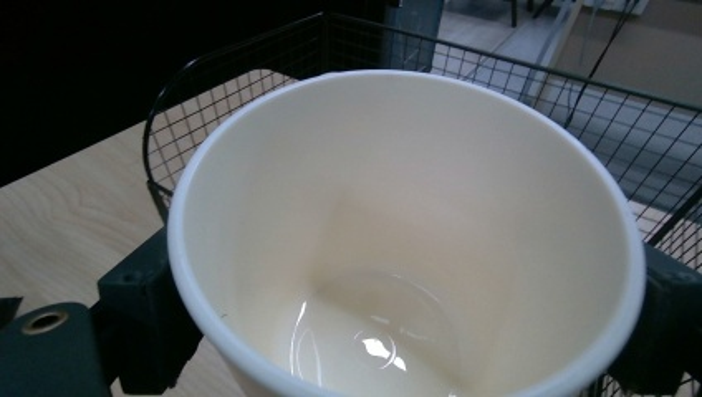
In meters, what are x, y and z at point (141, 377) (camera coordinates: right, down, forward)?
(-0.039, 0.033, 0.066)

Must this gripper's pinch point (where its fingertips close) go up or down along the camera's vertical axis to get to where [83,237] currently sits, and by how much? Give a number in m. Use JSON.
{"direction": "down", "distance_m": 0.031}

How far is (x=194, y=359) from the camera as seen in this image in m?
0.260

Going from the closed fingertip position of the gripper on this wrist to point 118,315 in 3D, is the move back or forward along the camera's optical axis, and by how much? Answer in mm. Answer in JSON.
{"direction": "back", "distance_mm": 50}

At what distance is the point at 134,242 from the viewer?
1.098 feet

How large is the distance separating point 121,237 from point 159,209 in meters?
0.113

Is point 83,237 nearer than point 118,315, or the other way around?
point 118,315

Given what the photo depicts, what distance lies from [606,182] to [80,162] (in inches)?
19.88

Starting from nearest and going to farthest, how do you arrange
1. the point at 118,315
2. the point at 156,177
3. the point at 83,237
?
the point at 118,315 → the point at 83,237 → the point at 156,177

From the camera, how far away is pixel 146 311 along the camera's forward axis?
0.201 feet

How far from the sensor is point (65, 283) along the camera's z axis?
30.1cm

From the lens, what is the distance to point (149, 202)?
1.223 feet

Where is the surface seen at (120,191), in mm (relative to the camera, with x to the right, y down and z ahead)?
(-247, -8, 384)

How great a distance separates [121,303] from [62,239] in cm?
36.0

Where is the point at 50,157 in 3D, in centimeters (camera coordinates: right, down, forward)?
(-52.4, -7.0, 62.4)

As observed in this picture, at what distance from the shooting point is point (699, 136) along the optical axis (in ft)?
3.898

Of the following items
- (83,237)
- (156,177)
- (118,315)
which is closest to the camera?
(118,315)

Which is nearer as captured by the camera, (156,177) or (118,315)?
(118,315)

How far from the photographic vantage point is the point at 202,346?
267 mm

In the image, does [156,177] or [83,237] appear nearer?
[83,237]

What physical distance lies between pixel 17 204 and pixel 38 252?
3.34 inches

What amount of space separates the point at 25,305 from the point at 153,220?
0.372 ft

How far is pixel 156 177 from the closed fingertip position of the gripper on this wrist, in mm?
368

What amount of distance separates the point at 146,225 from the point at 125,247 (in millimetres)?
28

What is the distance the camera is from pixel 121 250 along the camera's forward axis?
327mm

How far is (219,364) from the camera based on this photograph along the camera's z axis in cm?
25.8
